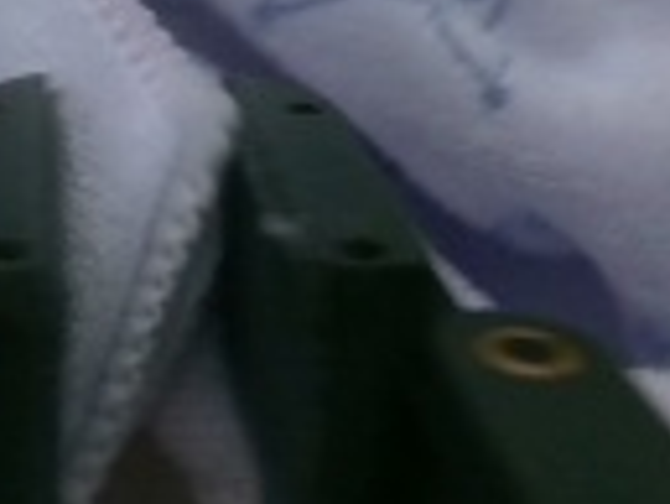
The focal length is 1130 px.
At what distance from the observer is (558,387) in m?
0.071

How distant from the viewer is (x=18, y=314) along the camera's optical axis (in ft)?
0.240

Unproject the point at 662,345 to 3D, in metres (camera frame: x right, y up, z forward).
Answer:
(0.027, -0.008, 0.111)

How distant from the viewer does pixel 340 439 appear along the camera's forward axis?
3.12 inches

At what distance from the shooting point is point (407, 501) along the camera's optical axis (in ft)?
0.268

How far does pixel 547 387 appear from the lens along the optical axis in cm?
7.1

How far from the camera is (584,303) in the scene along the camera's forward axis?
11.0 cm

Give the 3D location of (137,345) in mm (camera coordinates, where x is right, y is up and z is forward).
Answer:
(-16, -8, 91)

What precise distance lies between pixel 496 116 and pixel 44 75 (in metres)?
0.040

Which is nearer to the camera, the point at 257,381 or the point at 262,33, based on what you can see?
the point at 257,381

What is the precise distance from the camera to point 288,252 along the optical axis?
3.08 inches

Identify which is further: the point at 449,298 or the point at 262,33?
the point at 262,33

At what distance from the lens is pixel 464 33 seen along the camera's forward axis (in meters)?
0.108

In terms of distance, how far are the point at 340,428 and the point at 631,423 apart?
0.019 meters

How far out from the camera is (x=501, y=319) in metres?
0.077

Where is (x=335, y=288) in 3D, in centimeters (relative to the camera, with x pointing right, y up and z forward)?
(0.0, -0.2, 7.7)

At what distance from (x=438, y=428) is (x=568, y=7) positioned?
5.4cm

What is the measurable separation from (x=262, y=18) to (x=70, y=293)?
0.130 ft
